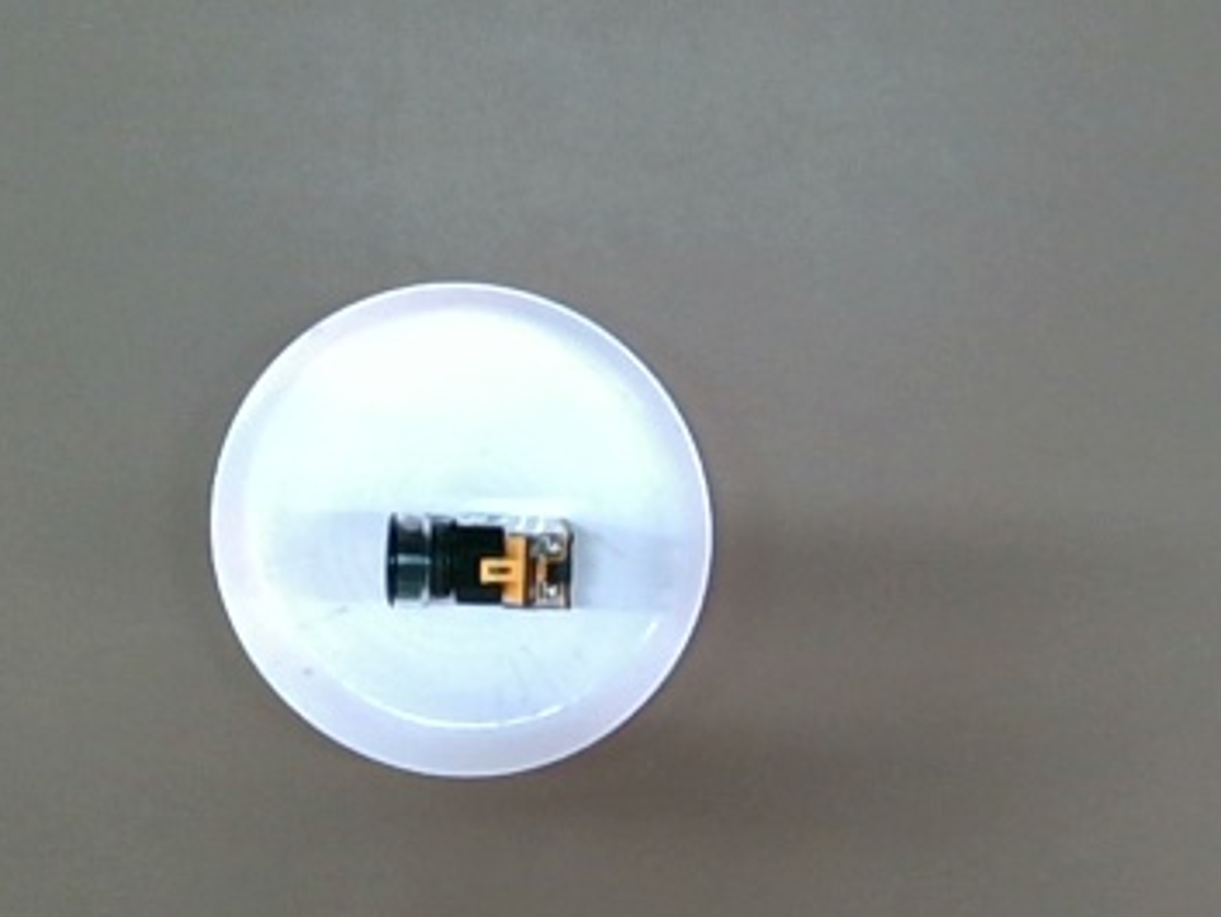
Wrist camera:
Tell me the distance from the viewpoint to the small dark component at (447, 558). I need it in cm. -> 48.2cm
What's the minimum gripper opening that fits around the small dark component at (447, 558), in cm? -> 3.1cm
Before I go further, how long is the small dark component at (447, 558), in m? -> 0.066m
